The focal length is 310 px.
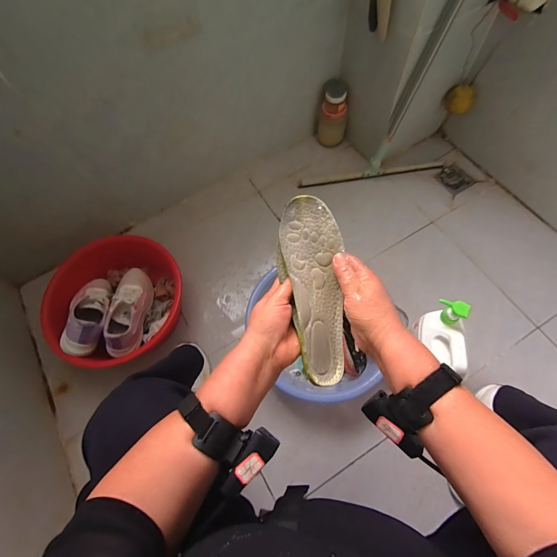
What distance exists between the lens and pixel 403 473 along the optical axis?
70.5 centimetres

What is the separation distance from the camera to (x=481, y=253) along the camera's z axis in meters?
0.925

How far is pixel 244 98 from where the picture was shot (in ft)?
2.916

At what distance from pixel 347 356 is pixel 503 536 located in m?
0.484

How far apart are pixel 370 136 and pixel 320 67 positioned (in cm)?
25.7

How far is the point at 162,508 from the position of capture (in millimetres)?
282

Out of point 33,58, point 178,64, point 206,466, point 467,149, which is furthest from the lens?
point 467,149

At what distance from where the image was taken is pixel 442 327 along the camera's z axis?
631mm

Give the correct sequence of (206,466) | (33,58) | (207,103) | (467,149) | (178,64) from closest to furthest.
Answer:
(206,466) → (33,58) → (178,64) → (207,103) → (467,149)

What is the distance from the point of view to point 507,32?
2.604 ft

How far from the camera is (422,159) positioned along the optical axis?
109.0cm

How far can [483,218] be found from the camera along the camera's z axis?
960mm

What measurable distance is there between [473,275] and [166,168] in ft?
3.100

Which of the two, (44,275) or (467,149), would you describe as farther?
(467,149)

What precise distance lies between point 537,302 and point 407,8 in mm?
805

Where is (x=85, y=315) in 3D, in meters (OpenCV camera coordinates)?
(-0.466, 0.089, 0.757)

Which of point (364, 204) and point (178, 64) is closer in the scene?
point (178, 64)

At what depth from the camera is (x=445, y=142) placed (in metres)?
1.128

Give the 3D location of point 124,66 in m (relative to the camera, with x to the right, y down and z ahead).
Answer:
(-0.326, -0.448, 0.664)

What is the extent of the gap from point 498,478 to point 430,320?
442 millimetres

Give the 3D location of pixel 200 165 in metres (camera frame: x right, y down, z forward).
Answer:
(-0.239, -0.347, 0.966)

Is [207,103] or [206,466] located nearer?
[206,466]

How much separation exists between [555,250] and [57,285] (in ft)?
4.523
